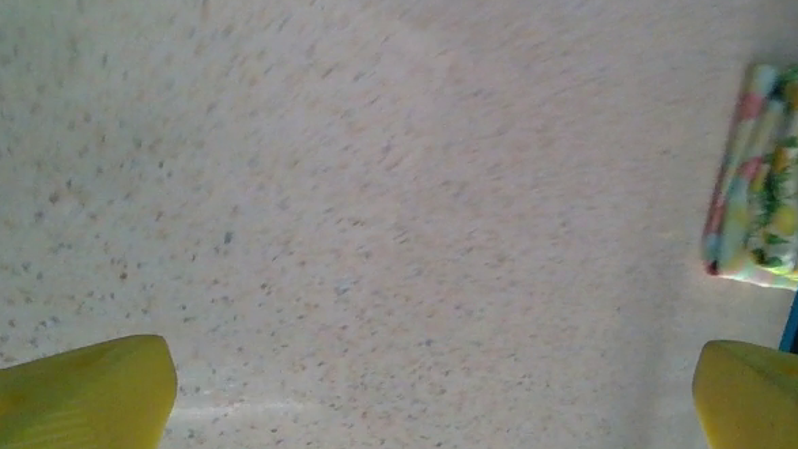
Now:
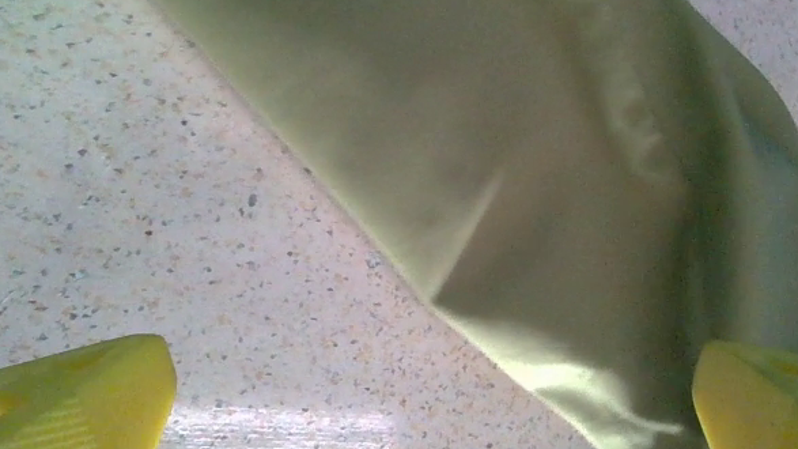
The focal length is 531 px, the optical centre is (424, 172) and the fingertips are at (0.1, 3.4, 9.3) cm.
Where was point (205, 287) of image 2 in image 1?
[179, 324]
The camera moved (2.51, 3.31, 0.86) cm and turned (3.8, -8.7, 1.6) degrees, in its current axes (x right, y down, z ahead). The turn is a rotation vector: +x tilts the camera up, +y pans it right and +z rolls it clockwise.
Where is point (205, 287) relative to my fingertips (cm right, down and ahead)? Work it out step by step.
Same point in image 1: (179, 324)
Lens distortion: small
Without the rotation = (179, 324) rotated by (-3.8, 8.7, -1.6) degrees = (272, 359)
Parallax in y = 359 − 287 = 72 px
Pixels from centre = 359 − 172 = 187 px
Depth = (focal length × move down − pixels from centre × move ahead) ÷ parallax = (531 × 3.31 − 187 × 0.86) ÷ 72 = (1757.61 − 160.82) ÷ 72 = 1596.79 ÷ 72 = 22.2 cm
Right of the camera = (x − centre x) × depth ÷ focal length = (205 − 424) × 22.2 ÷ 531 = -9.2 cm
Down from the camera = (y − centre y) × depth ÷ focal length = (287 − 172) × 22.2 ÷ 531 = 4.8 cm
From the fingertips = (right, down, depth) − fingertips = (-9.2, 4.8, 22.2) − (0.1, 3.4, 9.3) = (-9.3, 1.4, 12.9) cm
Between the fingers? no
